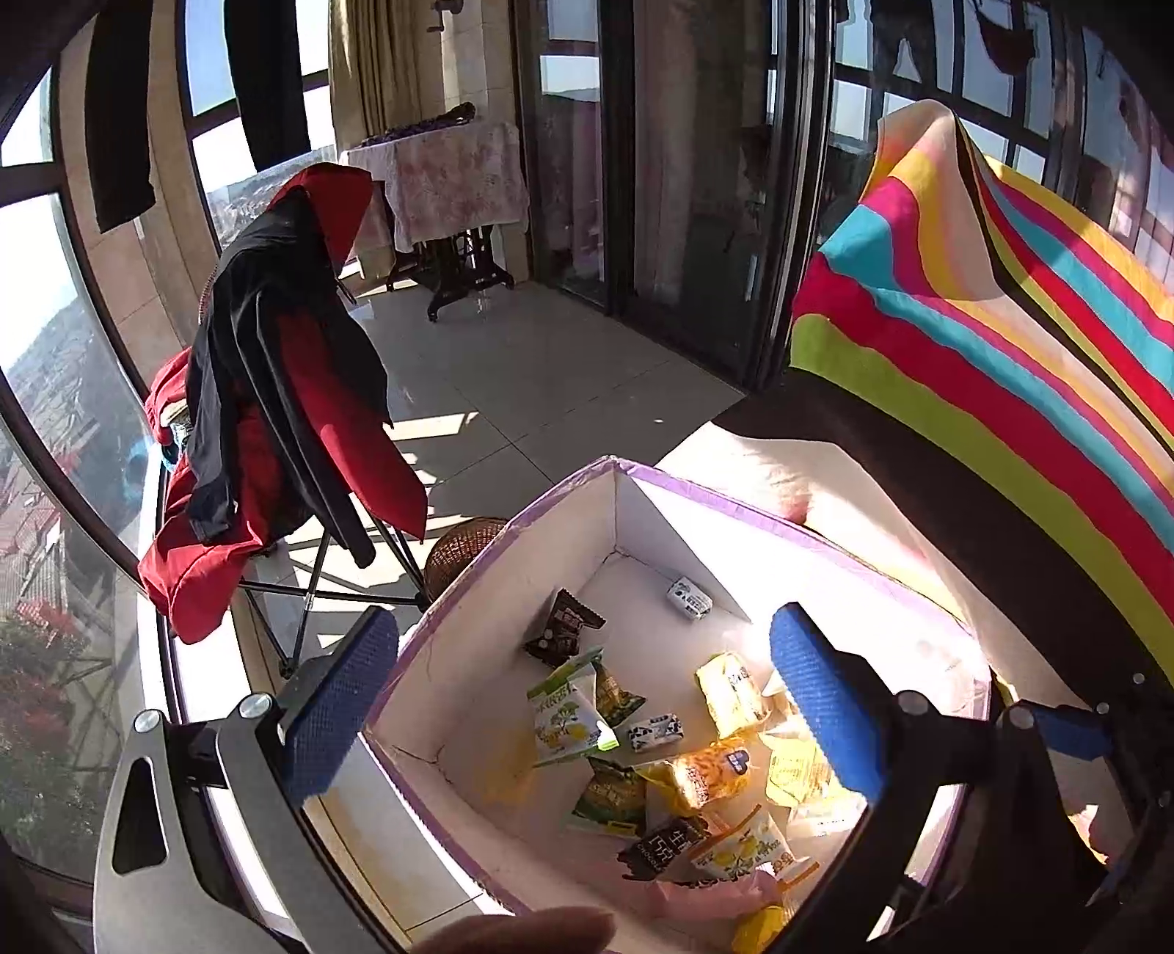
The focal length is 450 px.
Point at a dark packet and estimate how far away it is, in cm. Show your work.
Pixel: (566, 628)
Edge pixels: (541, 660), (583, 604)
Size in the image = √((583 − 541)² + (660 − 604)²) = 70 px
Real size ≈ 5.3 cm
Distance from the camera = focal length × real size / size in the image = 450 × 5.3 / 70 = 34.1 cm
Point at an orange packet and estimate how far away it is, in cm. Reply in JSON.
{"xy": [709, 775], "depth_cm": 22.7}
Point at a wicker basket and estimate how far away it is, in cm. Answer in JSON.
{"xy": [463, 547], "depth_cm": 84.6}
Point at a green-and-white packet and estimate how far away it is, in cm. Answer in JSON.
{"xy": [569, 716], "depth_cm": 25.5}
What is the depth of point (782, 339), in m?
1.12
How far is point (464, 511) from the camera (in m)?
1.01
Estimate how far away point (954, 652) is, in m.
0.20
